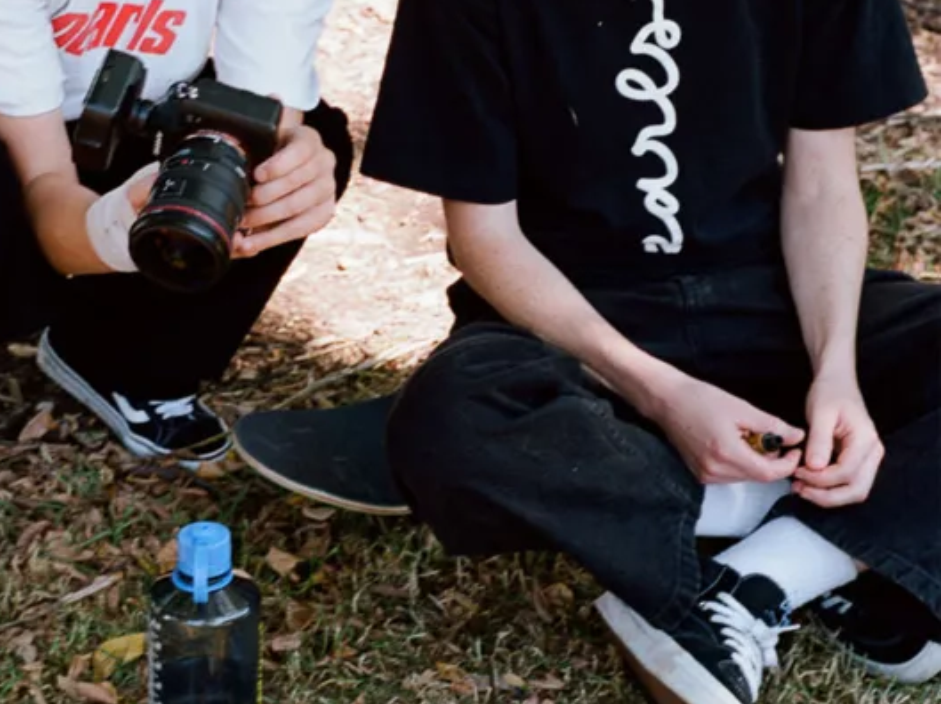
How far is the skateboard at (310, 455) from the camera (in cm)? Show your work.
Edge pixels: (235, 448), (387, 448)
Actual span ~ 23.6 cm
Span in pixels = 387 - 235 = 152 px
Focal length ~ 2120 px
Distance = focal length * actual span / span in pixels = 2120 * 23.6 / 152 = 329.2 cm
